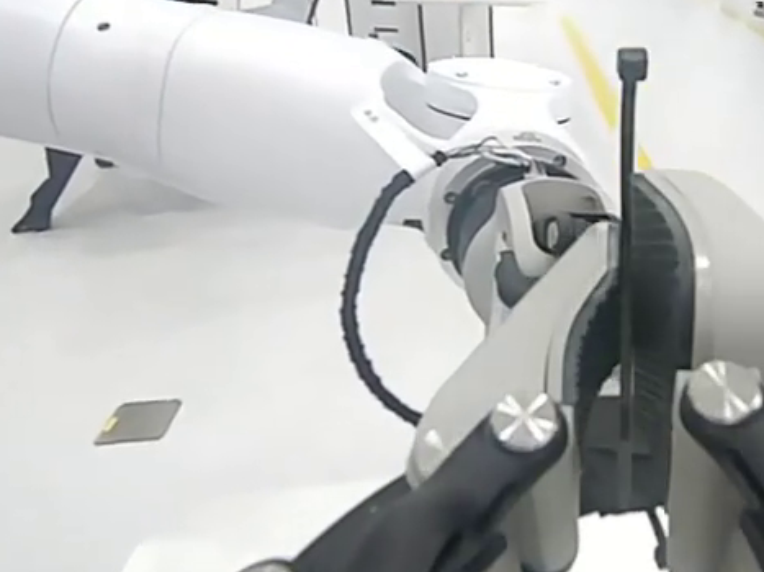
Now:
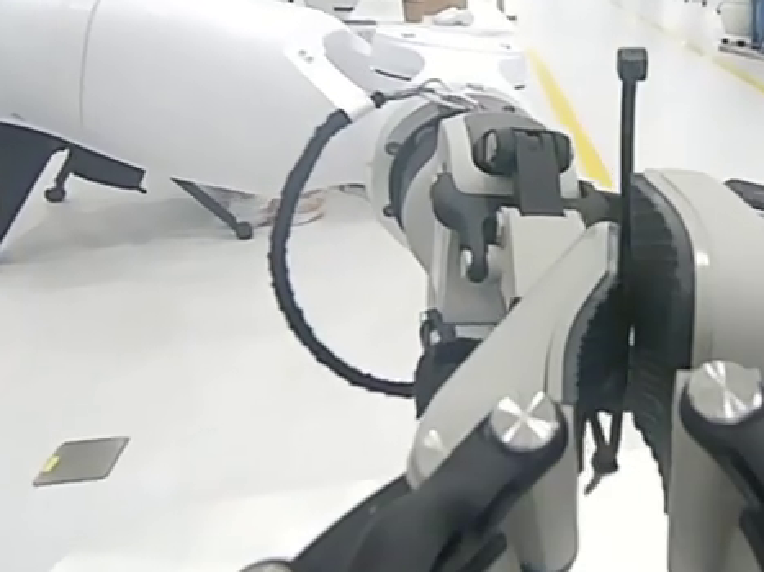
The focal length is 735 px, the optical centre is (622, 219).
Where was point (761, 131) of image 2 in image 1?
out of view
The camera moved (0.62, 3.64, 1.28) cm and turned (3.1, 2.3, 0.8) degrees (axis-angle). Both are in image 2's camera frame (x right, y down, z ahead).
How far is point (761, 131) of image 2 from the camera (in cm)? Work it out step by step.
In image 1: out of view, so can't triangulate
Estimated depth ≈ 386.0 cm
